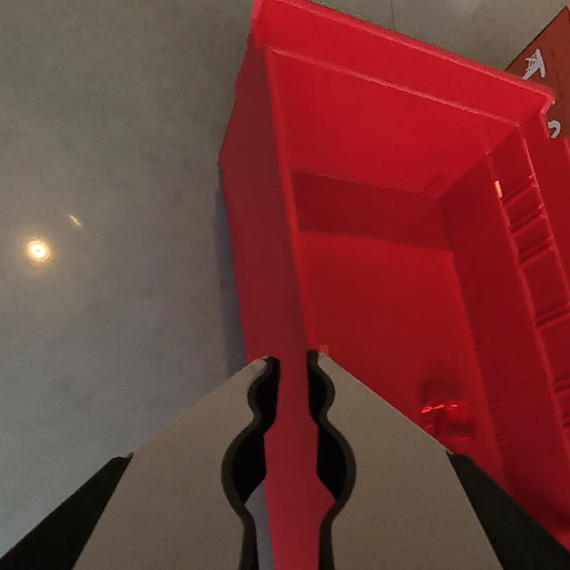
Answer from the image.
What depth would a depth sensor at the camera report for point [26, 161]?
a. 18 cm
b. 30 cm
b. 30 cm

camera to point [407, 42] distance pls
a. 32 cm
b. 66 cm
a. 32 cm

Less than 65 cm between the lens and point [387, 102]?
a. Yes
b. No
a. Yes

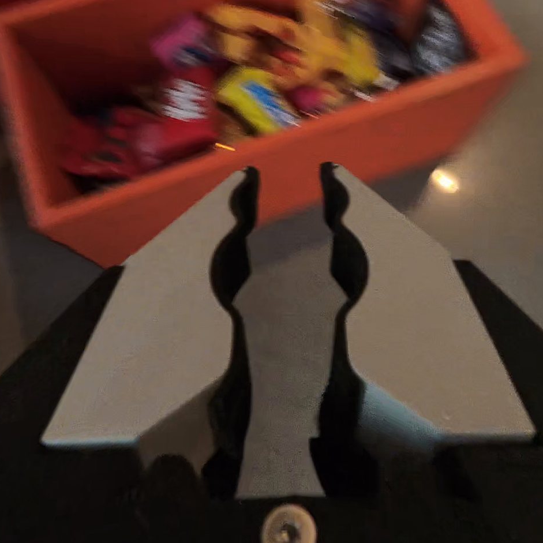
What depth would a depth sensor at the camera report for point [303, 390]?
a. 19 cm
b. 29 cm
b. 29 cm

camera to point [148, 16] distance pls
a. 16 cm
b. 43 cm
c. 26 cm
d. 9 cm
c. 26 cm

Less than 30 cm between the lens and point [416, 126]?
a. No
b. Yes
b. Yes

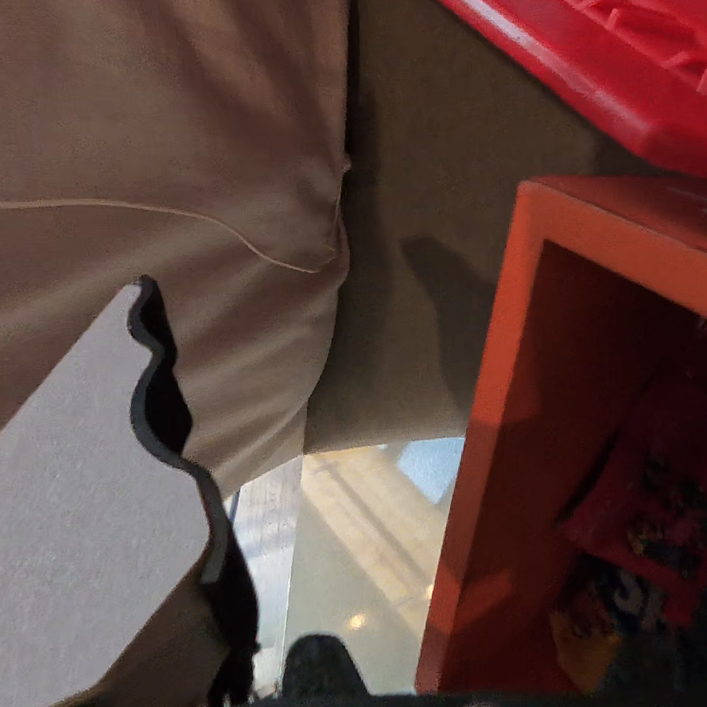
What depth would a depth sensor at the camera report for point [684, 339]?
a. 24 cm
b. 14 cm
b. 14 cm

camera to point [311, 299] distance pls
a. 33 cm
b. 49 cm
a. 33 cm

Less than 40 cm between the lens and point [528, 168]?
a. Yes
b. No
a. Yes

